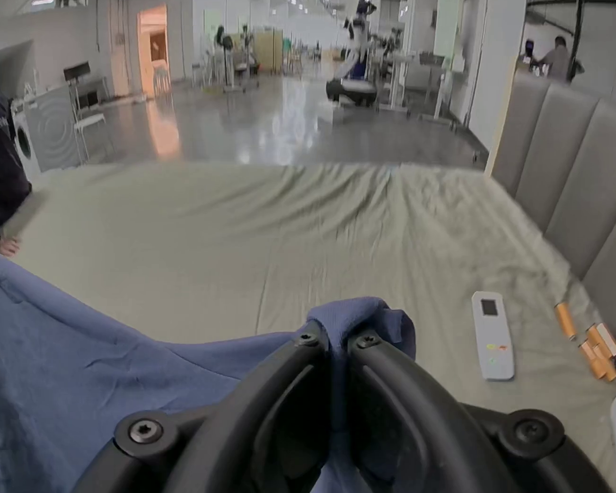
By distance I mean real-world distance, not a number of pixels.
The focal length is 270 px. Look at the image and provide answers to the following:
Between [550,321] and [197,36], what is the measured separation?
746.9 cm

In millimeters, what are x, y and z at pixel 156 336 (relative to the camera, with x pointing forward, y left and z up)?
(355, 228, -139)

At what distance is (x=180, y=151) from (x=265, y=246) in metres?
2.380

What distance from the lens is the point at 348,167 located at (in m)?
0.745

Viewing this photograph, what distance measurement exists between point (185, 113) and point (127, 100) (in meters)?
3.231

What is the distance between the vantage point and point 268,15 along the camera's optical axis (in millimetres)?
4700

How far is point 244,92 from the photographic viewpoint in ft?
14.341

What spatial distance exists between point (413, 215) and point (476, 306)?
0.259 m

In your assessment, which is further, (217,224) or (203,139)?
(203,139)

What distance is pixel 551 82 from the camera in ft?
1.186

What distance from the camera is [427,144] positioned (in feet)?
7.510

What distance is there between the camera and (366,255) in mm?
476

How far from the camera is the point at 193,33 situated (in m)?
4.677

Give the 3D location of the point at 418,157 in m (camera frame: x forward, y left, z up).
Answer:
(2.055, -0.939, 0.747)

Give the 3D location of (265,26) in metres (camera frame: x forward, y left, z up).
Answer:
(4.753, 1.158, 4.979)

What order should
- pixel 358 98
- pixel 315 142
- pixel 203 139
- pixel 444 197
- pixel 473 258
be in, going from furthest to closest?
pixel 358 98
pixel 203 139
pixel 315 142
pixel 444 197
pixel 473 258

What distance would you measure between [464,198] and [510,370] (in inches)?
18.50

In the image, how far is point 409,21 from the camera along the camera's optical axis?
3.536m

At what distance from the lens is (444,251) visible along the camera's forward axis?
0.469 meters

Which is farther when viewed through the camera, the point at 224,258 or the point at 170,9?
the point at 170,9

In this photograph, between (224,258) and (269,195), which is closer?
(224,258)

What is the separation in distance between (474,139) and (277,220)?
116.22 inches

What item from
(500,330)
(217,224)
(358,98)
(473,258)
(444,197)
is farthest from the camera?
(358,98)
